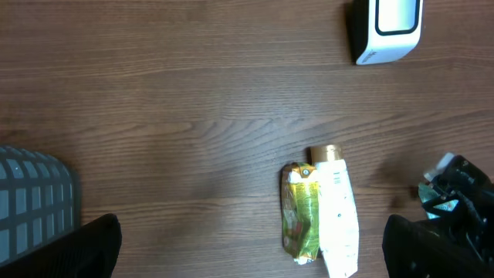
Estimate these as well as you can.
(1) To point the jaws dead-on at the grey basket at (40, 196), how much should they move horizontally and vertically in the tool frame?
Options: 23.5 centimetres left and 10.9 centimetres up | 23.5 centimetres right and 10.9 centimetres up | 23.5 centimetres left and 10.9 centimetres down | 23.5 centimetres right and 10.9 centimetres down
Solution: 23.5 centimetres left and 10.9 centimetres down
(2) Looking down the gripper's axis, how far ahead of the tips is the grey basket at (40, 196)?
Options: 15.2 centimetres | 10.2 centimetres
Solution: 15.2 centimetres
